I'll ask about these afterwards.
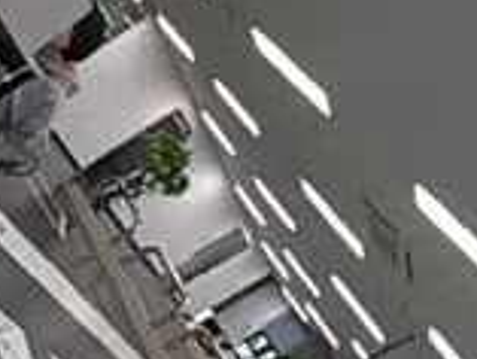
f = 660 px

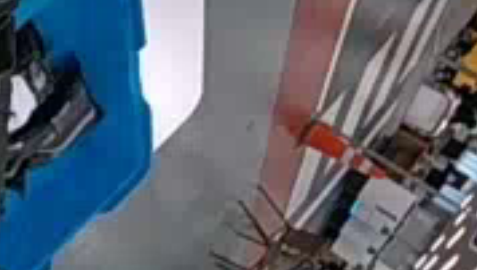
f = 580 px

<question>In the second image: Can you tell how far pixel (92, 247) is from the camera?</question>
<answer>Pixel (92, 247) sits 2.88 m from the camera.</answer>
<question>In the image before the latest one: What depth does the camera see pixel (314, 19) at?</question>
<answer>Pixel (314, 19) appears at a camera distance of 5.04 m.</answer>
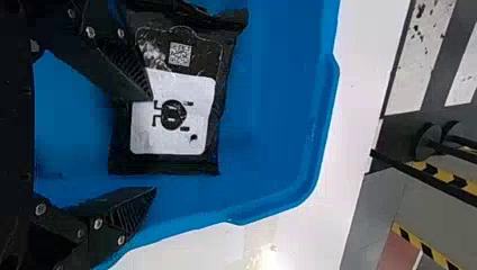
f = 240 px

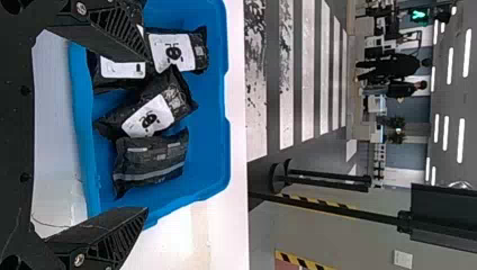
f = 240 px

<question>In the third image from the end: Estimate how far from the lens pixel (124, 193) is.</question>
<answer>Pixel (124, 193) sits 0.63 m from the camera.</answer>
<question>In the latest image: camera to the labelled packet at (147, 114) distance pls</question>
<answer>The camera depth at the labelled packet at (147, 114) is 0.33 m.</answer>
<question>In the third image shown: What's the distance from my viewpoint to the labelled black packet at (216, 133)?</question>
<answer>The camera sees the labelled black packet at (216, 133) at a depth of 0.21 m.</answer>
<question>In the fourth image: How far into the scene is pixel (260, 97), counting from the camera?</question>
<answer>The range from the camera to pixel (260, 97) is 2.27 m.</answer>
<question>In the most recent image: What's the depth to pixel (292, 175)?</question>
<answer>Pixel (292, 175) lies at roughly 3.02 m from the camera.</answer>
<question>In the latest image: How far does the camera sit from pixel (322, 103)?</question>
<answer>The picture puts pixel (322, 103) at a depth of 4.15 m.</answer>
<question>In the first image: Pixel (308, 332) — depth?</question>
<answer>Pixel (308, 332) appears at a camera distance of 8.15 m.</answer>
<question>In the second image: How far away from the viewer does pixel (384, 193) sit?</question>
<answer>From where the picture was taken, pixel (384, 193) is about 8.57 m away.</answer>
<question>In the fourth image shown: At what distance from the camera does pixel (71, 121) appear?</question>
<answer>The z-distance from the camera to pixel (71, 121) is 0.29 m.</answer>
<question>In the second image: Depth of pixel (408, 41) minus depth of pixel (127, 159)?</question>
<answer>The range offset of pixel (408, 41) beyond pixel (127, 159) is 6.07 m.</answer>
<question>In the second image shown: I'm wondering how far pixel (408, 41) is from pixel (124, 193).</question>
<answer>The distance from pixel (124, 193) to pixel (408, 41) is 6.45 m.</answer>
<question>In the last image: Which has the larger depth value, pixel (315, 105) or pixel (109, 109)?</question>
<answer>Between pixel (315, 105) and pixel (109, 109), the greater distance from the camera belongs to pixel (315, 105).</answer>
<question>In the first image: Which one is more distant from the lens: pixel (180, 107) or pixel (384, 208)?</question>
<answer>Of the pair pixel (180, 107) and pixel (384, 208), the one farther out is pixel (180, 107).</answer>
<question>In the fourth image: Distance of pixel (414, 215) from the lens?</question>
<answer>Pixel (414, 215) sits 1.34 m from the camera.</answer>
